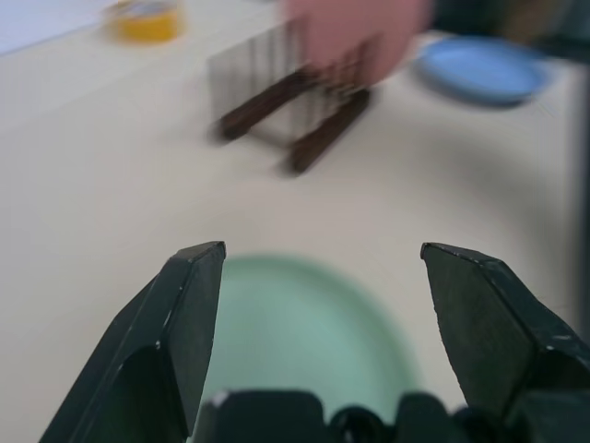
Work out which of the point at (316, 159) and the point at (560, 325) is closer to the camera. the point at (560, 325)
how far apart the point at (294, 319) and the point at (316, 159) approx. 7.6 inches
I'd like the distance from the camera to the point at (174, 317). approx. 2.5 inches
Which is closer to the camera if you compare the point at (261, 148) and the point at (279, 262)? the point at (279, 262)
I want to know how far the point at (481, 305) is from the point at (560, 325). approx. 0.5 inches
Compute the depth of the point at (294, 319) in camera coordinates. approx. 9.7 inches
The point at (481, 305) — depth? approx. 2.9 inches
